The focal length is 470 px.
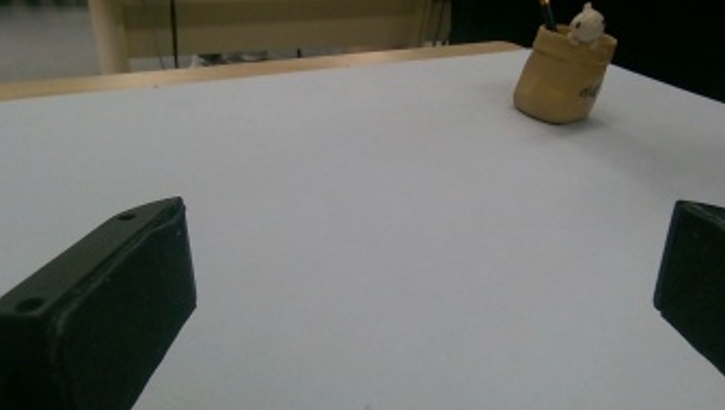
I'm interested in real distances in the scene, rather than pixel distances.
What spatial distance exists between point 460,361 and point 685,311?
125 mm

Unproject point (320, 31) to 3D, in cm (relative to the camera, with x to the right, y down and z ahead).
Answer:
(-15.9, -66.0, 178.8)

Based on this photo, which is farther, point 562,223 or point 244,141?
point 244,141

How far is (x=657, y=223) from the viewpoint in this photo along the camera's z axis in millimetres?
313

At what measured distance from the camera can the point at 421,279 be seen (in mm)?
241

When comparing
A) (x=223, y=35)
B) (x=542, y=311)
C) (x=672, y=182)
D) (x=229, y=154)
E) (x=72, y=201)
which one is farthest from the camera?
(x=223, y=35)

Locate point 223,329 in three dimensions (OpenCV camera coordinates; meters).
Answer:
(-0.059, 0.053, 0.201)

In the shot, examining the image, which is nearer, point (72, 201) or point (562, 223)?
point (72, 201)

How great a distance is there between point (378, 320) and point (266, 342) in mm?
51

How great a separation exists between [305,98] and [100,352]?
0.383 m

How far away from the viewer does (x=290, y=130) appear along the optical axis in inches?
14.64

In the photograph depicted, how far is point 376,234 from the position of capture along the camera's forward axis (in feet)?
0.882

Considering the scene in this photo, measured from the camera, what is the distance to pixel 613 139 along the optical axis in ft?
1.406

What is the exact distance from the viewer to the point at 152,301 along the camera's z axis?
0.257ft

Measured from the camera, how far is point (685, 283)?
3.39 inches

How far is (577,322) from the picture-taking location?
22.6 centimetres

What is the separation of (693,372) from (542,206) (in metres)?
0.136

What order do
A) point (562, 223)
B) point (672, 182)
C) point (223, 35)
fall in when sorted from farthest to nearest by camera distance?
point (223, 35)
point (672, 182)
point (562, 223)

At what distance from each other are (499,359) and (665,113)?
44.5cm

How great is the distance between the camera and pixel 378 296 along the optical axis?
0.745 ft

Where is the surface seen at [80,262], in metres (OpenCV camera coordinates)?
(-0.041, 0.008, 0.069)

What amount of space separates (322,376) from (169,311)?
4.55 inches

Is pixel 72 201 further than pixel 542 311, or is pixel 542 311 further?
pixel 72 201
